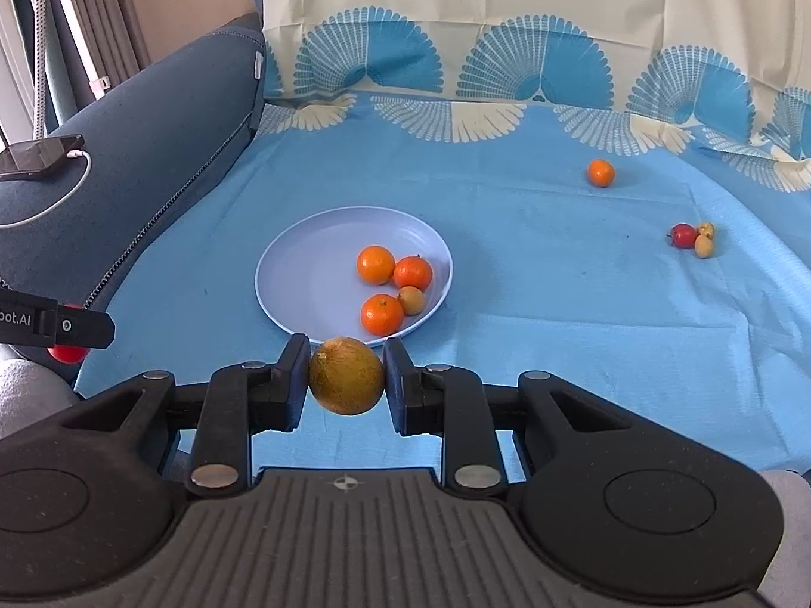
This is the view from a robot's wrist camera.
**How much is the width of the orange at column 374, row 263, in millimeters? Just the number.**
36

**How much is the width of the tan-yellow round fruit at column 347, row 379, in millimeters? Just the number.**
23

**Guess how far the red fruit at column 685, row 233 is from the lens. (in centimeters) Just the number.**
41

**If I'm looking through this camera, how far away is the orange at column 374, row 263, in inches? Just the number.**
17

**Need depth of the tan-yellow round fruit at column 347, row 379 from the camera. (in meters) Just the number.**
0.12

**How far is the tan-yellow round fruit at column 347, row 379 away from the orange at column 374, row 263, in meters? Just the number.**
0.31

